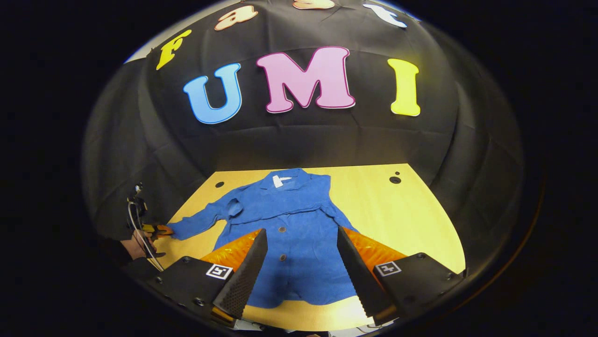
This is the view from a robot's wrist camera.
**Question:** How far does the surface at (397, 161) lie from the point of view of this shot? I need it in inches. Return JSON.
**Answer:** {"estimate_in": 26}

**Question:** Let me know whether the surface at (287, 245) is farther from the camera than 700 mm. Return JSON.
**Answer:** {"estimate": false}

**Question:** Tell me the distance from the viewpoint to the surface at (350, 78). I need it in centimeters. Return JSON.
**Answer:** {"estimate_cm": 44}

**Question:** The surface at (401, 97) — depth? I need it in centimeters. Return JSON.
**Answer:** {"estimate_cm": 44}

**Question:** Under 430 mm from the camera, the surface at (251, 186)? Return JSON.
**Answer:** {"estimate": false}

